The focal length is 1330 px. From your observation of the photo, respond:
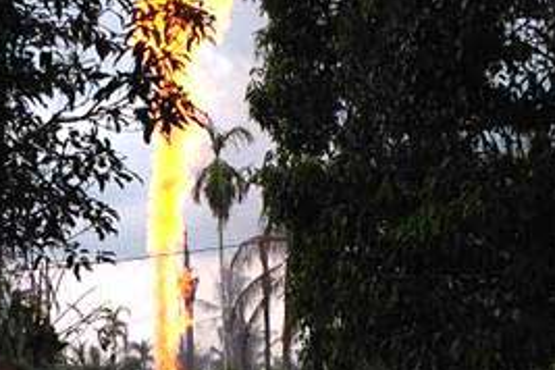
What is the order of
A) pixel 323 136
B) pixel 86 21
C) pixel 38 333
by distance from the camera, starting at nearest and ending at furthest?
pixel 86 21 → pixel 38 333 → pixel 323 136

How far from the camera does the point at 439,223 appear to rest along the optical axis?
1321 centimetres

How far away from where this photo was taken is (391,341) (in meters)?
14.0

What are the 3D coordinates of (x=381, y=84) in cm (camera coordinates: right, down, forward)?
(111, -108, 1433)

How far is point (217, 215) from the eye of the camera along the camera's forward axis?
5208 centimetres

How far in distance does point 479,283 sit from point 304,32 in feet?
15.3

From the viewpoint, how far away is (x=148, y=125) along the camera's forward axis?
33.7 feet

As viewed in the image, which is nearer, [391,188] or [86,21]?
[86,21]

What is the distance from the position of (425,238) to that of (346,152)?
1898 mm

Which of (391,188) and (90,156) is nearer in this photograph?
(90,156)

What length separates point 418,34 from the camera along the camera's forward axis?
547 inches

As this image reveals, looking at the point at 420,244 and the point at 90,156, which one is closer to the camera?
the point at 90,156

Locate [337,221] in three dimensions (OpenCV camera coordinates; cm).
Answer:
(66, 40, 1479)

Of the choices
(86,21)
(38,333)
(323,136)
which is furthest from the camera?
(323,136)

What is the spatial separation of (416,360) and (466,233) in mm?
1439

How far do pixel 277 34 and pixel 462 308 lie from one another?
515 cm

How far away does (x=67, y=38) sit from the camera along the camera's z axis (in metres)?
9.92

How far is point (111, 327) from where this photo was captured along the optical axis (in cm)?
1421

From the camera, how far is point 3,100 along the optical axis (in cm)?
968

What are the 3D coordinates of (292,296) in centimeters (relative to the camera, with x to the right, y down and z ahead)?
(17, 136, 1637)

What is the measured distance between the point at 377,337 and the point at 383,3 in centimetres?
358

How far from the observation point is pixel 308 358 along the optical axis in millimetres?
16287

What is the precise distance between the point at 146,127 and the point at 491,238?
15.1 feet
